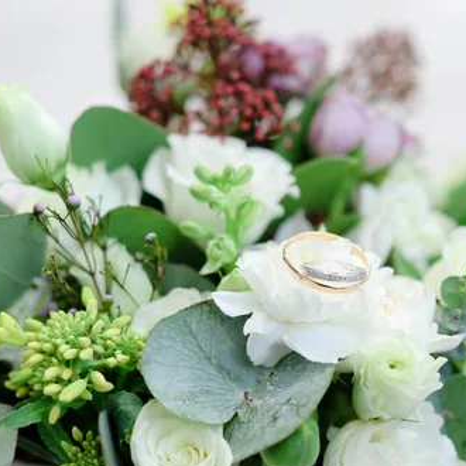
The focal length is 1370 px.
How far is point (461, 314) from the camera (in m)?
0.34
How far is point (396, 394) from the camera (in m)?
0.32
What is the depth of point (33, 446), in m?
0.34
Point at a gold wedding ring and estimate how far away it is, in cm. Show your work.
Position in the image: (328, 267)
Opposite edges: (281, 250), (367, 278)
Size in pixels = sqrt((367 - 281)**2 + (278 - 250)**2) = 90 px
Physical size ~ 2.1 cm
Depth = focal length * physical size / size in pixels = 1370 * 2.1 / 90 = 32.0 cm
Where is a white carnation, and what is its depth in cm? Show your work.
Position in the image: (300, 305)
Opposite edges: (213, 294), (372, 312)
Size in pixels = sqrt((372 - 213)**2 + (312 - 294)**2) = 160 px
Physical size ~ 3.7 cm
Depth = focal length * physical size / size in pixels = 1370 * 3.7 / 160 = 31.7 cm
